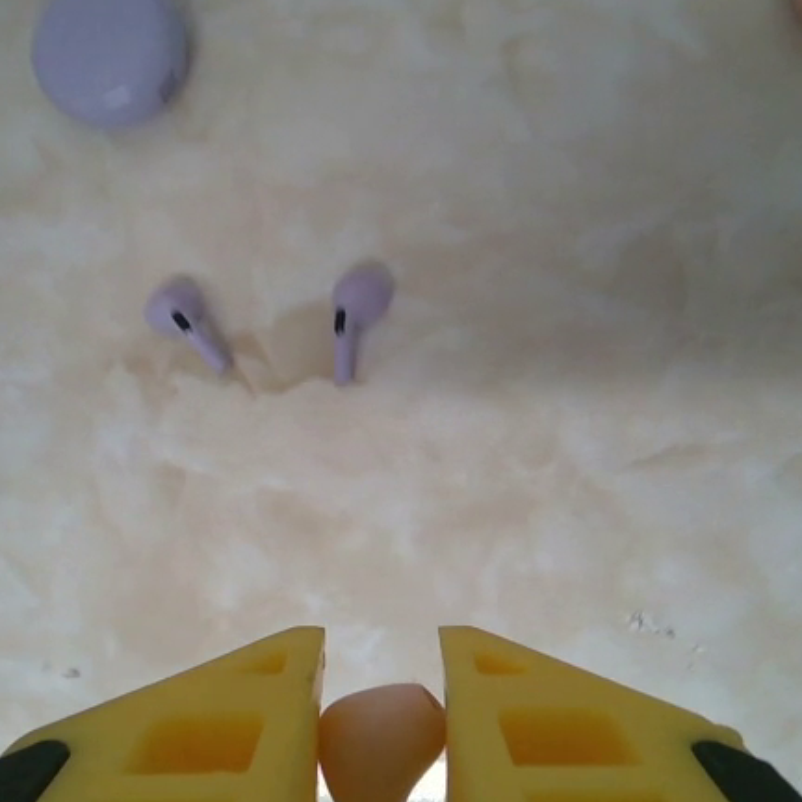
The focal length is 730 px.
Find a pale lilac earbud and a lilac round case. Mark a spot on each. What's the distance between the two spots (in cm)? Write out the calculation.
Pale lilac earbud: pixel (175, 310), depth ≈ 22.2 cm
Lilac round case: pixel (112, 38), depth ≈ 22.1 cm
Offset in the image plane ≈ 8.6 cm
Depth offset = 22.2 − 22.1 = 0.1 cm
Total distance = √(offset in the image plane² + depth offset²) = √(8.6² + 0.1²) = 8.6 cm
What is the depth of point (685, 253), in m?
0.20
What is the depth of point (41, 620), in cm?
23.8
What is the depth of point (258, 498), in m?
0.23
